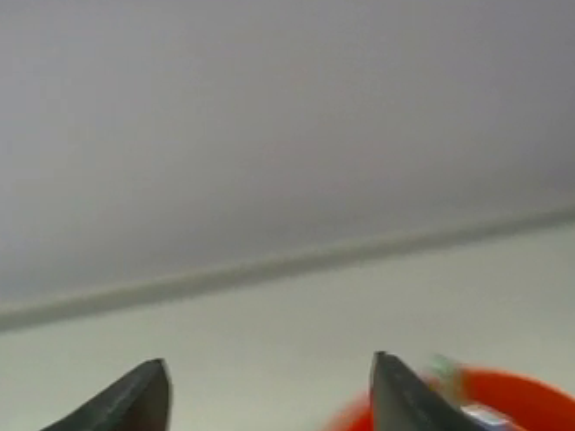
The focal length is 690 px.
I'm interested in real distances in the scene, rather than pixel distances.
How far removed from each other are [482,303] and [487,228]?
0.08 m

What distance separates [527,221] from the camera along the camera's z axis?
0.54 metres

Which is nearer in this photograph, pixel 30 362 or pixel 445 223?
pixel 30 362

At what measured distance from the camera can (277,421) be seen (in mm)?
423

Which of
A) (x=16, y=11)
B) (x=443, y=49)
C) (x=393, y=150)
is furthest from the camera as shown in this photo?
(x=393, y=150)

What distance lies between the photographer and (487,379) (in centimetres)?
31.3

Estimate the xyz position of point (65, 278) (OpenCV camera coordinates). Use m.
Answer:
(-0.180, 0.052, 0.554)

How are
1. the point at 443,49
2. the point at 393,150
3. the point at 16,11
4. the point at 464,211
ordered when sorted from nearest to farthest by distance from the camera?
the point at 16,11
the point at 443,49
the point at 393,150
the point at 464,211

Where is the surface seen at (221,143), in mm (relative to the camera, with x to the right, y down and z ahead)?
(-46, -50, 493)

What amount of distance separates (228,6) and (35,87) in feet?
0.45

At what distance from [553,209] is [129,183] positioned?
328mm

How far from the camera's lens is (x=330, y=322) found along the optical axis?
1.576 ft

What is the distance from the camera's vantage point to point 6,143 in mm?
477

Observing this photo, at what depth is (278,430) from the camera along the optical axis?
41.8cm

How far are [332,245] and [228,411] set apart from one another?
16.8 cm

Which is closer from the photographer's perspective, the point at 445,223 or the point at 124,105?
the point at 124,105

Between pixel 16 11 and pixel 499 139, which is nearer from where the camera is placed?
pixel 16 11

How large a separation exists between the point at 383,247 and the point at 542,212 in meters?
0.13

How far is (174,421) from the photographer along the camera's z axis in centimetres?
43.5

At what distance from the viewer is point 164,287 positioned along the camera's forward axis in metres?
0.54

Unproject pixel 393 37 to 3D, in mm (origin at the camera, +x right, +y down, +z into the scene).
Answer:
(69, -115, 458)

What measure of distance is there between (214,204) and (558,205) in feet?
0.89

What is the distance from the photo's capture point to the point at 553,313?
0.46 meters
